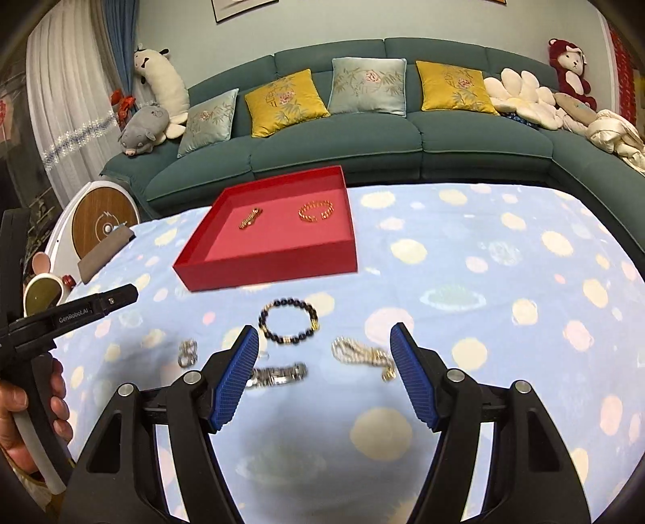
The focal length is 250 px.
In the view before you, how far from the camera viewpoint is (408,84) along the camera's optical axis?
1052 mm

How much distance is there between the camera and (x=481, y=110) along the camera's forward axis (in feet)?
2.907

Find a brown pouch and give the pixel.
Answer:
[102,252]

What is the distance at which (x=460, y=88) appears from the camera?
2.951ft

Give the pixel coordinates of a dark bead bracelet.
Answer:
(288, 321)

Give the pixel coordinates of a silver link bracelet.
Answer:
(278, 375)

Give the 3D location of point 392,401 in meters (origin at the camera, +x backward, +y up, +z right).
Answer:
(-0.173, -0.113, 0.056)

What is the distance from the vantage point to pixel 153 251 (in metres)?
0.439

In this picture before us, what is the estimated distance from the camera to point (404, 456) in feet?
0.442

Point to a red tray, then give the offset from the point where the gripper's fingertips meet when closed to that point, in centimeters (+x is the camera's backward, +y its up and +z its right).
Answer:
[266,268], offset (-15.7, 2.9, -6.7)

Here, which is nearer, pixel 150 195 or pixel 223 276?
pixel 223 276

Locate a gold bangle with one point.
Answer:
[316,211]

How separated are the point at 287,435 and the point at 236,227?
1.168 feet

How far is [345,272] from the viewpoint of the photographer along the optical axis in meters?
0.290

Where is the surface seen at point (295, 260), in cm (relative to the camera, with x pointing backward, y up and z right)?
(-27.8, 0.1, -3.1)

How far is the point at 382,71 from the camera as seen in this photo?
0.986 meters

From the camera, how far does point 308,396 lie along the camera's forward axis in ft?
0.625

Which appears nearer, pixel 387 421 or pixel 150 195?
pixel 387 421

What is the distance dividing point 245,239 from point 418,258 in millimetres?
268

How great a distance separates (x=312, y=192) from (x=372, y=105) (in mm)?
923

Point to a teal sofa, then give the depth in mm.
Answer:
(363, 141), 862 mm

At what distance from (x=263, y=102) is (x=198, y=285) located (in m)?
1.238
